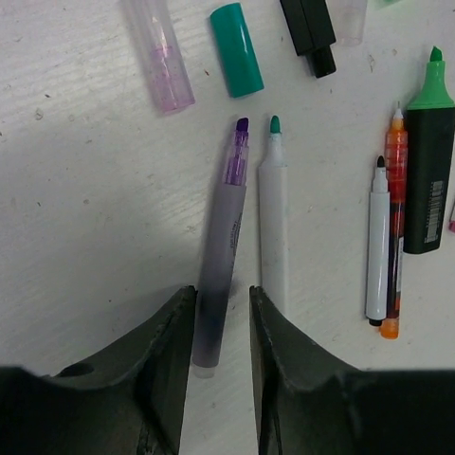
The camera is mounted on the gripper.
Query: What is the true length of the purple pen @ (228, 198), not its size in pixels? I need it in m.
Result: approx. 0.111 m
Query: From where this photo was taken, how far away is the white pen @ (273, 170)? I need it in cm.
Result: approx. 15.0 cm
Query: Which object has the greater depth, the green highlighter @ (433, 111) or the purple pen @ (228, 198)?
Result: the green highlighter
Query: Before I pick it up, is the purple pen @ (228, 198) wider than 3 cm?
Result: nope
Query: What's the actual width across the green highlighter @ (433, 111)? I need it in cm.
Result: approx. 2.2 cm
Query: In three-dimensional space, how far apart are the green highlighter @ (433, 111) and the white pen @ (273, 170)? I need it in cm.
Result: approx. 8.5 cm
